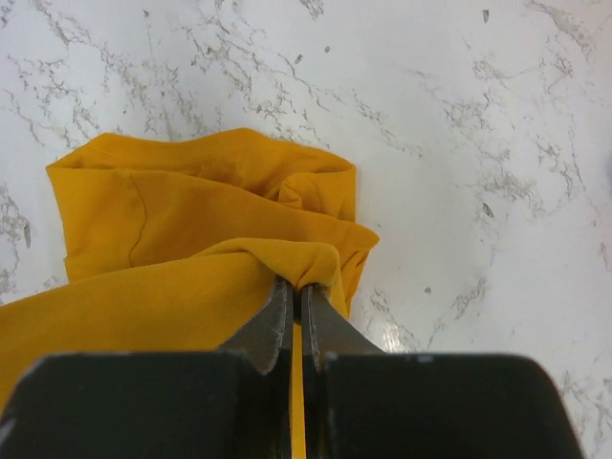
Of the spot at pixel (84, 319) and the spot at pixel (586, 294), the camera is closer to the spot at pixel (84, 319).
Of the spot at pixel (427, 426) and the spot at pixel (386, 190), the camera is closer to the spot at pixel (427, 426).
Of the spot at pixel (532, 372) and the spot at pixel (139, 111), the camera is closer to the spot at pixel (532, 372).
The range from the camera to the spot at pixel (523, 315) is 28.4 centimeters.
